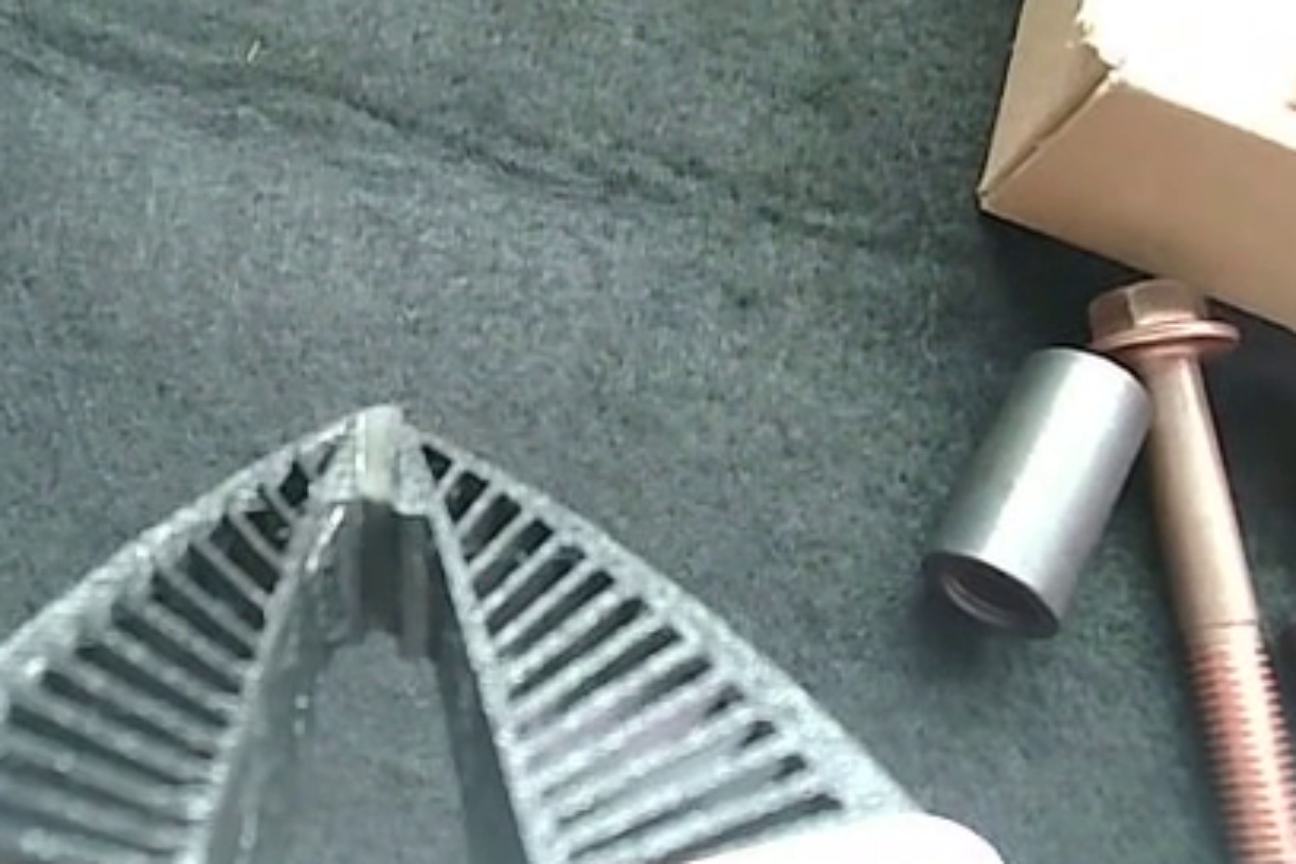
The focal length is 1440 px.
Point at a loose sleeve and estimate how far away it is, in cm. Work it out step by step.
Pixel: (1049, 484)
Edges: (976, 621), (1100, 353)
Apparent span = √((1100 − 976)² + (621 − 353)²) = 295 px
Actual span ≈ 3.8 cm
Depth = focal length × actual span ÷ apparent span = 1440 × 3.8 ÷ 295 = 18.5 cm
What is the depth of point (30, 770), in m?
0.087
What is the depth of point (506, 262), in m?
0.204
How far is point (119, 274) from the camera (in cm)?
19.6
